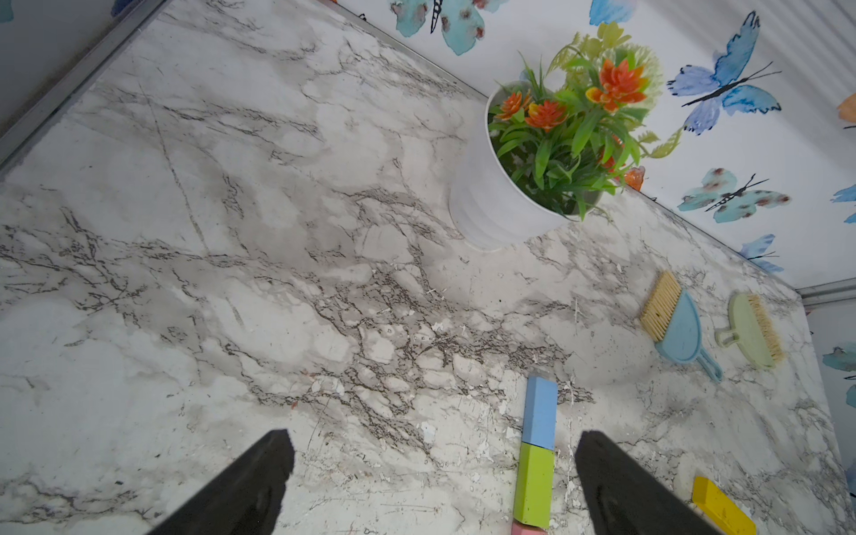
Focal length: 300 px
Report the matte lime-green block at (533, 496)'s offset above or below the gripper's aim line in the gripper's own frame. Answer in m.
It's 0.204m down.

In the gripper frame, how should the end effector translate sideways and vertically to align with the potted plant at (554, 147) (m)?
Move the gripper 0.088m to the right and 0.066m up.

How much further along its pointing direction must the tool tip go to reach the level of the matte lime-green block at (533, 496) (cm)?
Roughly 9.4cm ahead of the tips.

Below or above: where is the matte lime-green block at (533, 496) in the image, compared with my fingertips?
In the image, the matte lime-green block at (533, 496) is below the fingertips.

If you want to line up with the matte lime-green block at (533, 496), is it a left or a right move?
That's right.

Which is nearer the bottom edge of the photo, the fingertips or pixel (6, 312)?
The fingertips are nearer the bottom of the photo than pixel (6, 312).

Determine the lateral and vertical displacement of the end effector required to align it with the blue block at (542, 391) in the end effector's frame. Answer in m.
To center the blue block at (542, 391) on the tool axis, the gripper moves 0.112m to the right and 0.151m down.

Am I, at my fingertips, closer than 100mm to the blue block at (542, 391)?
No.

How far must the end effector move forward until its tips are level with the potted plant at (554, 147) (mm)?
I'd say 169mm.

